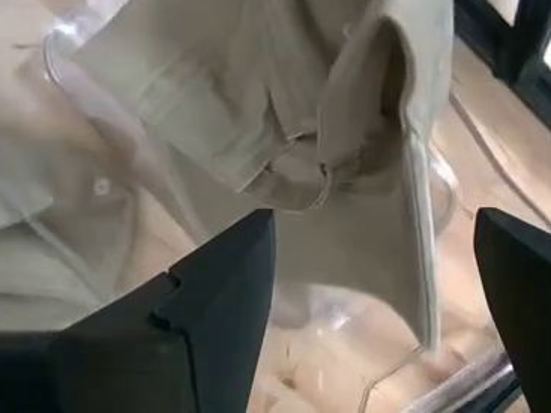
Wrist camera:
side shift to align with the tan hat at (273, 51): left 4.2 centimetres
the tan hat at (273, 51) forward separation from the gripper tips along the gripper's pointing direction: 14.8 centimetres
